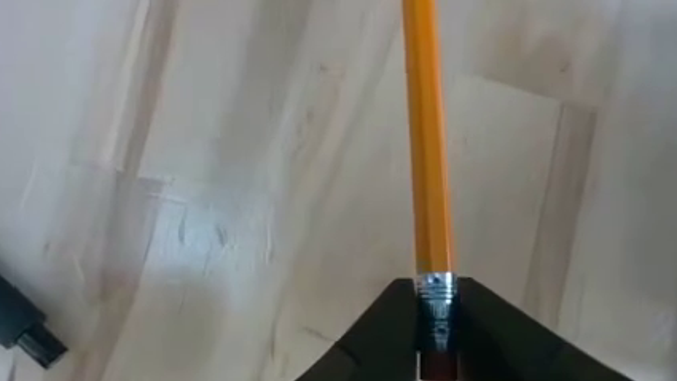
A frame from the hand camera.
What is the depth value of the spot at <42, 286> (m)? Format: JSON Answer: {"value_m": 0.127}
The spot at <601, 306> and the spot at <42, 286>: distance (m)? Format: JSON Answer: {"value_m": 0.143}
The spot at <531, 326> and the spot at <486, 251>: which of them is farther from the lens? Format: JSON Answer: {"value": "spot at <486, 251>"}
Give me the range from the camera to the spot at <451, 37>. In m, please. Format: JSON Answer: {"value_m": 0.140}
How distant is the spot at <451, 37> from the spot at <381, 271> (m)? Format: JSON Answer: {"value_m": 0.066}
